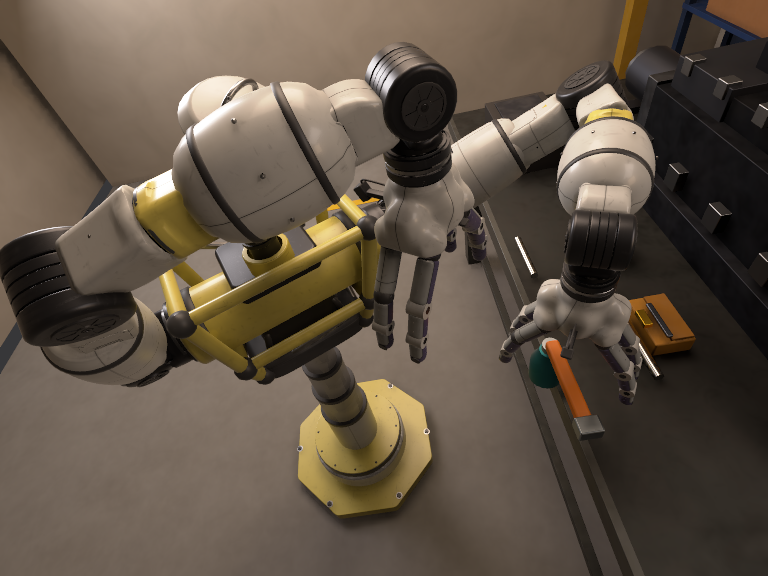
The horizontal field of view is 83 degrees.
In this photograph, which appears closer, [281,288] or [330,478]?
[281,288]

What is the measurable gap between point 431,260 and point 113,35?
3.559m

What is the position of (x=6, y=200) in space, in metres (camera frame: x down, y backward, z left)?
(-0.592, -2.921, 2.554)

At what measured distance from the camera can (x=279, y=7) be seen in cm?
296.9

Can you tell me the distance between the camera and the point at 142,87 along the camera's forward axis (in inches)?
128.71

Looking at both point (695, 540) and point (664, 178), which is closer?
point (695, 540)

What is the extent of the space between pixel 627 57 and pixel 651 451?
3.244 metres

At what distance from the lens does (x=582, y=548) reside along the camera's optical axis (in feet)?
4.224

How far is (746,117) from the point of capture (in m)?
0.978

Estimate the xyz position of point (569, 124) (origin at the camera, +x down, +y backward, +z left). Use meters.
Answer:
(-0.358, -0.946, -0.406)

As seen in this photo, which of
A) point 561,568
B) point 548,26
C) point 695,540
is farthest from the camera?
point 548,26

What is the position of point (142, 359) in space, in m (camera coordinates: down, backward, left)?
(0.125, -0.753, 0.421)

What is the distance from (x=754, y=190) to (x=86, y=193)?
4369 mm

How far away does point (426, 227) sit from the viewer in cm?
54.6

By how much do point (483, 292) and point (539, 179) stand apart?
89.7cm

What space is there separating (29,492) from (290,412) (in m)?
1.251

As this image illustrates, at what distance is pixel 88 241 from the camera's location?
1.543ft

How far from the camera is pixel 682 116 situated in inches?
44.39

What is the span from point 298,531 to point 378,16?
10.498ft

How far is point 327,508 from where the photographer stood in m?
1.721

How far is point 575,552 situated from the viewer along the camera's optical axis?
4.871ft

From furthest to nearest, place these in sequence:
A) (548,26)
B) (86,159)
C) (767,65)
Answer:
1. (86,159)
2. (548,26)
3. (767,65)
